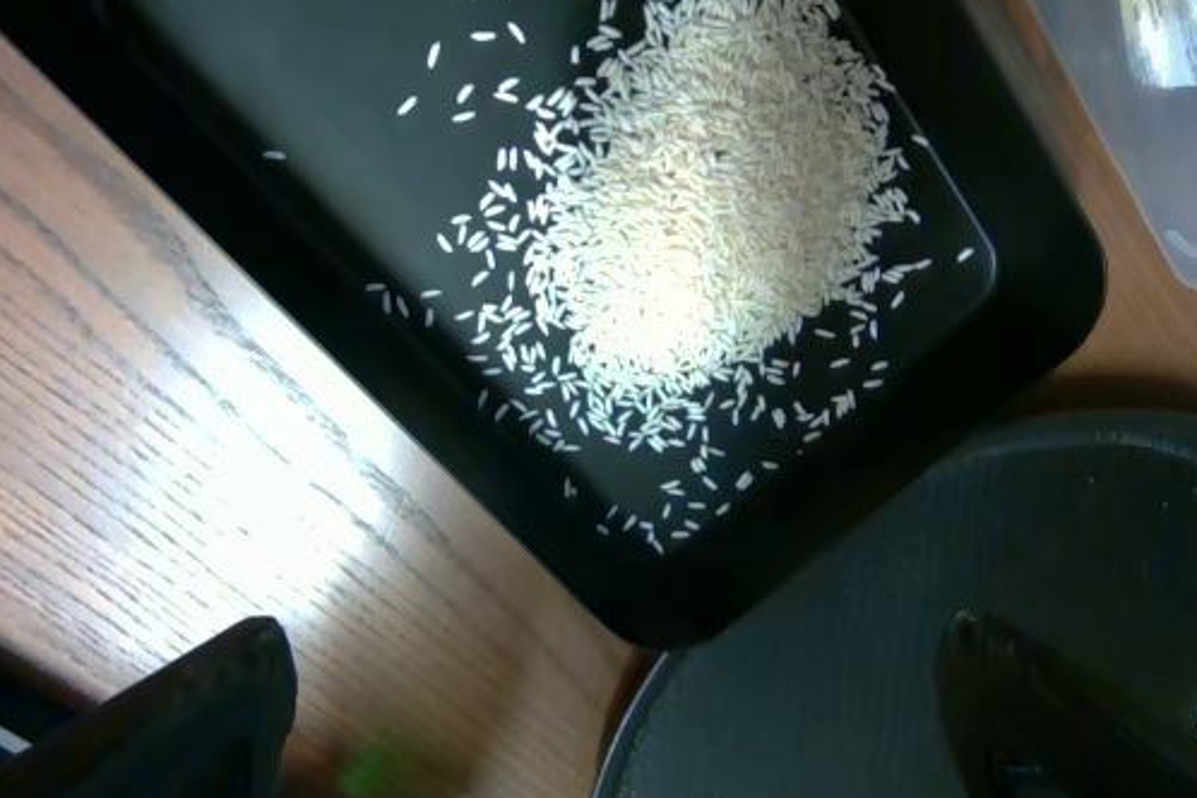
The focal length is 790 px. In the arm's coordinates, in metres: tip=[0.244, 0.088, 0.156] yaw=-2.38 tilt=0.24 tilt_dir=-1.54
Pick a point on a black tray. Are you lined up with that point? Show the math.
Black tray: pixel (224, 49)
Going straight down, the gripper lands at: (536, 342)
Error right in the image: about -0.086 m
Error up in the image: about 0.087 m
Image right, in the arm's axes = (cos(yaw), sin(yaw)) = (cos(-2.38), sin(-2.38)) = (-0.724, -0.690)
Image up, in the arm's axes = (-sin(yaw), cos(yaw)) = (0.690, -0.724)
Move = error right * image right + error up * image up = -0.086 * (-0.724, -0.690) + 0.087 * (0.690, -0.724) = (0.122, -0.004) m
New position = tip + move = (0.244, 0.088) + (0.122, -0.004) = (0.366, 0.084) m
Length of the move = sqrt(0.122^2 + (-0.004)^2) = 0.122 m
Lined up (within 0.02 m)? 0.122 >= 0.02, so no
